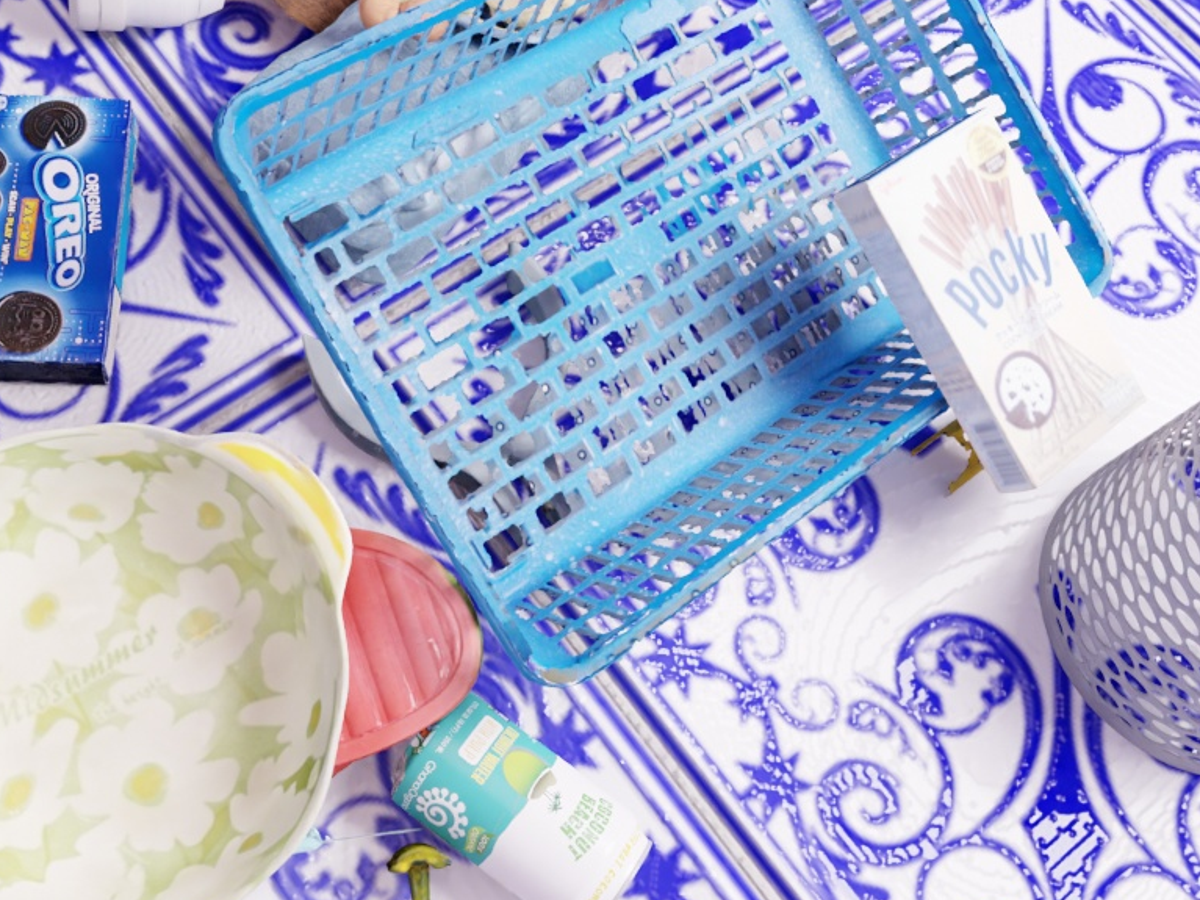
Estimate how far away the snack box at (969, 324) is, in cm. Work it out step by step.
Opposite edges: (911, 151), (1079, 453)
Actual span ~ 14.9 cm
Span in pixels = sqrt((1079 - 911)**2 + (453 - 151)**2) = 346 px
Focal length ~ 1440 px
Depth = focal length * actual span / span in pixels = 1440 * 14.9 / 346 = 62.0 cm
